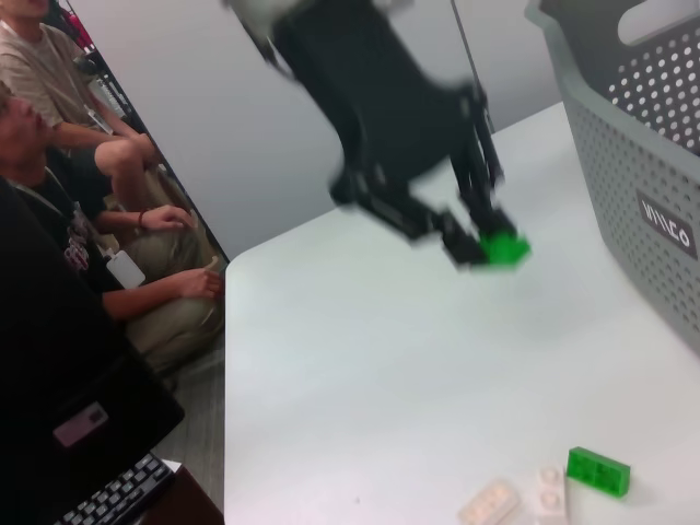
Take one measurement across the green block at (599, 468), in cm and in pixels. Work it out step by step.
True size ≈ 1.7 cm
Opposite edges: (592, 487), (604, 457)
Apparent size = √((604 − 592)² + (487 − 457)²) = 32 px
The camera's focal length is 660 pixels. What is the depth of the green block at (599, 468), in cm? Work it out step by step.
Depth = focal length × true size ÷ apparent size = 660 × 1.7 ÷ 32 = 35.1 cm
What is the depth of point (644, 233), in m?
0.387
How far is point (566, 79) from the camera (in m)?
0.398
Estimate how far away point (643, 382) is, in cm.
40.2
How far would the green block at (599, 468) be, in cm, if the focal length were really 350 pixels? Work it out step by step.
Depth = focal length × true size ÷ apparent size = 350 × 1.7 ÷ 32 = 18.6 cm
